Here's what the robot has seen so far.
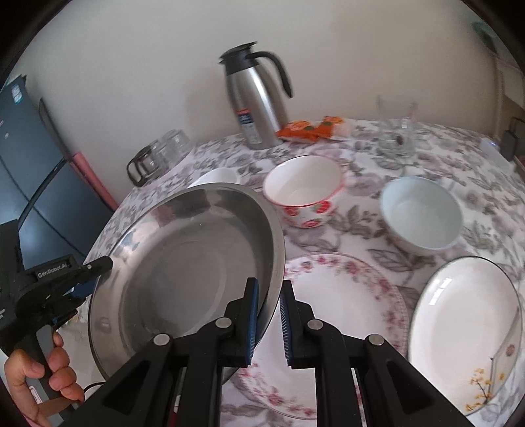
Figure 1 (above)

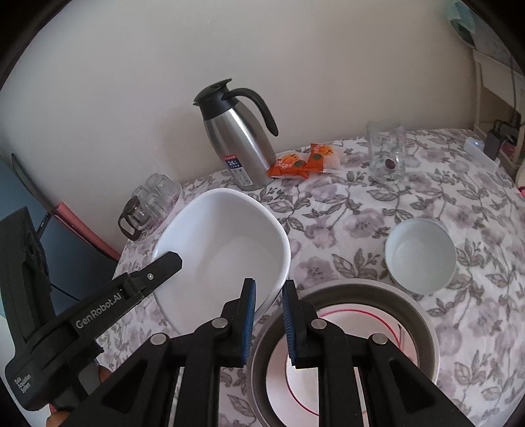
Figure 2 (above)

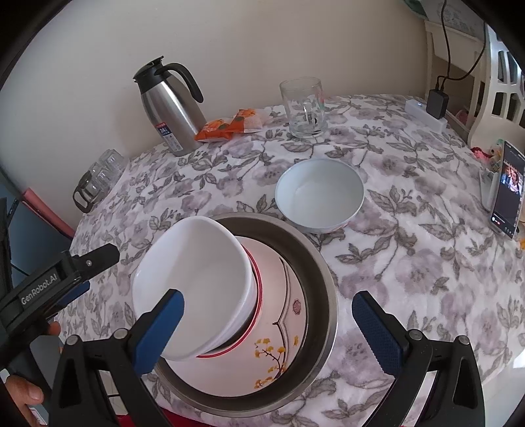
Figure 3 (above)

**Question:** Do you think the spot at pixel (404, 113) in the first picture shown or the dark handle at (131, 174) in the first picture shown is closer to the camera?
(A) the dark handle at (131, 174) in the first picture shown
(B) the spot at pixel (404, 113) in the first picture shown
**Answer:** B

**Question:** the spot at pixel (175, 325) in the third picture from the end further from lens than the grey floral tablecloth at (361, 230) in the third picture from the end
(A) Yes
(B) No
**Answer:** B

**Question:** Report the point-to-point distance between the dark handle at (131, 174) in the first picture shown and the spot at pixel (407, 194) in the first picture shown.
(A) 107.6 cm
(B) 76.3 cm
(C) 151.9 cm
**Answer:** B

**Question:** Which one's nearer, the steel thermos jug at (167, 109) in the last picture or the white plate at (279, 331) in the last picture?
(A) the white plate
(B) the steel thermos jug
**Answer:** A

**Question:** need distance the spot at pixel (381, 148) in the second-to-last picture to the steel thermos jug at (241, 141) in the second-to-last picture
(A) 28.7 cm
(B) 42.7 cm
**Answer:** A

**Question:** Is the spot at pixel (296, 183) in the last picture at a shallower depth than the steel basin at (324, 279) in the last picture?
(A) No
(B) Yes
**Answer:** A

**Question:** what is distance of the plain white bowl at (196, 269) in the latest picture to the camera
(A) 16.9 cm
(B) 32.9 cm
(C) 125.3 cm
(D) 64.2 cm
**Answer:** A

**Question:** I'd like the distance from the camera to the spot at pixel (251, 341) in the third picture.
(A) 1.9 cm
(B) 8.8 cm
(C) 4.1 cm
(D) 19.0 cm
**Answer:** D

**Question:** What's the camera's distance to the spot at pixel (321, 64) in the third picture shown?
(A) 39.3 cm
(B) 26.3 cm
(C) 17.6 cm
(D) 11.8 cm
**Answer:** A

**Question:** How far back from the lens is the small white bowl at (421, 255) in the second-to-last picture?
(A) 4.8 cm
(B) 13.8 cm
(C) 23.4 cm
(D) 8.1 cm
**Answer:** C

